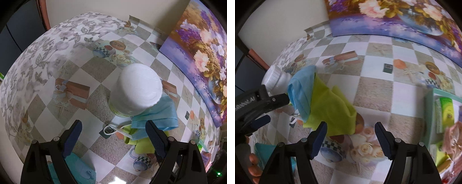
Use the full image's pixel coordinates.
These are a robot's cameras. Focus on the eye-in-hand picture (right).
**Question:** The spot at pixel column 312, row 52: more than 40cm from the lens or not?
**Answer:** no

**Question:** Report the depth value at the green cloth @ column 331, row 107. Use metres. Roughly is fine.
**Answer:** 0.14m.

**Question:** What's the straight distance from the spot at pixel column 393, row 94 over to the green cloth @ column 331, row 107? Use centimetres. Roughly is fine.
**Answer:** Around 11cm, point to point.

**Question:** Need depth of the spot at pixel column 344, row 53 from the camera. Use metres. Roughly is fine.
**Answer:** I'd say 0.20m.

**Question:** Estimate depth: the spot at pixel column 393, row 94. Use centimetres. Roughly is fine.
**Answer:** I'd estimate 14cm.

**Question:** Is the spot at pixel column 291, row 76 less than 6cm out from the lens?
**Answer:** no

